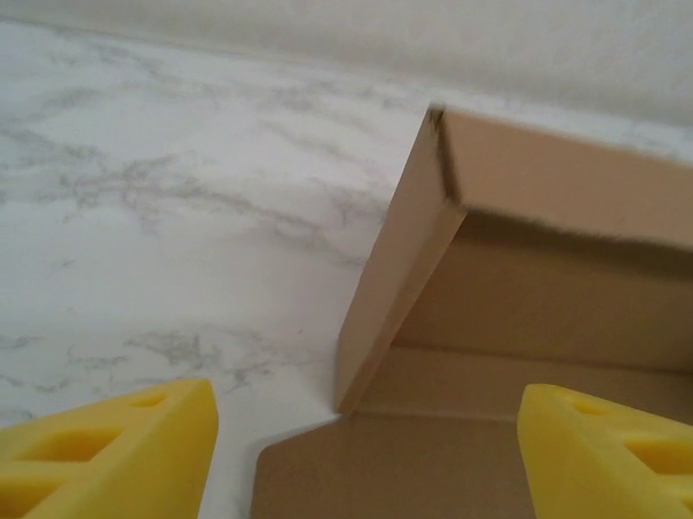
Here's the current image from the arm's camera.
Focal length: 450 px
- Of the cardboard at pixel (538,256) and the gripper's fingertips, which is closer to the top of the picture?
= the cardboard at pixel (538,256)
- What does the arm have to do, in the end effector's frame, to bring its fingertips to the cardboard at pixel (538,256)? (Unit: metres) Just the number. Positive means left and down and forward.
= [-0.076, 0.024, 0.113]
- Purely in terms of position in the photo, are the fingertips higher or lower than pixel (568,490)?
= higher
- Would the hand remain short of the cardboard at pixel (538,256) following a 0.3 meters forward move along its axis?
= no
